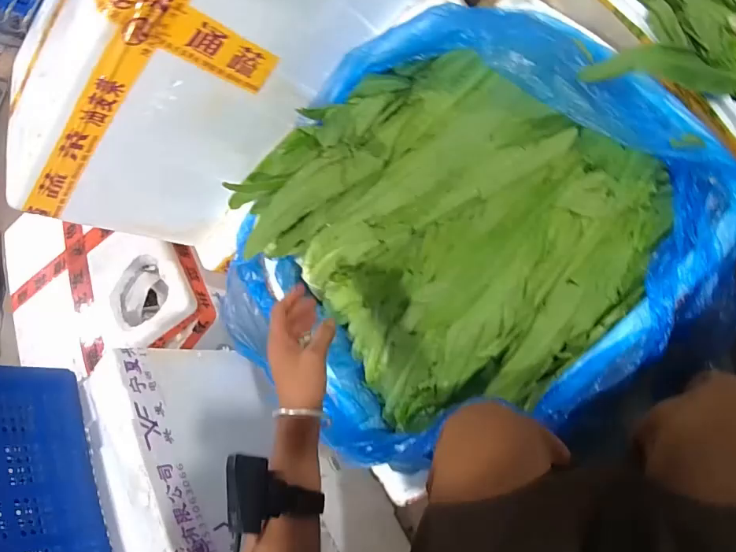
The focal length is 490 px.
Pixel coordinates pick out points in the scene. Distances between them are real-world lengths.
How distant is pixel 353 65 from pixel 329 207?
19.3 centimetres

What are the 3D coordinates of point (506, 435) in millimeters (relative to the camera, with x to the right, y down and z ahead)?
(136, 152, 438)

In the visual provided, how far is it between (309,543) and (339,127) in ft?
1.563

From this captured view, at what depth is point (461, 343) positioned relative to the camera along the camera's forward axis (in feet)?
1.858

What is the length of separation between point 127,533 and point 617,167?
30.47 inches

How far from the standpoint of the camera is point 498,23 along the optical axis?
0.491m

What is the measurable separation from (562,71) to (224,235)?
0.563m

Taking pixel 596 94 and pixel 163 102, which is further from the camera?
pixel 163 102

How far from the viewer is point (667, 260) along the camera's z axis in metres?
0.448

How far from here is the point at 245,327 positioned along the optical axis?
763 mm

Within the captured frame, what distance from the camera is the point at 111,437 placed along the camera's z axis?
0.563 meters

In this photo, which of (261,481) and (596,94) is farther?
(596,94)

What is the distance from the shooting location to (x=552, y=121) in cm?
49.3

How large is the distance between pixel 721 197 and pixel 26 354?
4.021 ft

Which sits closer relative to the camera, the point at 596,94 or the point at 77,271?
the point at 596,94

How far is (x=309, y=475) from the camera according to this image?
0.431 meters

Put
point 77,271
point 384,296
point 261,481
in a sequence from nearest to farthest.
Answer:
point 261,481 < point 384,296 < point 77,271

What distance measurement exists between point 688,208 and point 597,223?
11.2 cm

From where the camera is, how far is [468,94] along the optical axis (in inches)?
21.84

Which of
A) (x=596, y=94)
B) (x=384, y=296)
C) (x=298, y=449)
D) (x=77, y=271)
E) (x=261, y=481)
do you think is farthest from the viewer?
(x=77, y=271)

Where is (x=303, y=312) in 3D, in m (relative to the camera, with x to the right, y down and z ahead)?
(-0.073, 0.041, 0.547)

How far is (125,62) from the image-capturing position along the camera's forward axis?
17.98 inches

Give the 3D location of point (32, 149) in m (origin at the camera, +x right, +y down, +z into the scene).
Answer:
(-0.404, -0.161, 0.473)
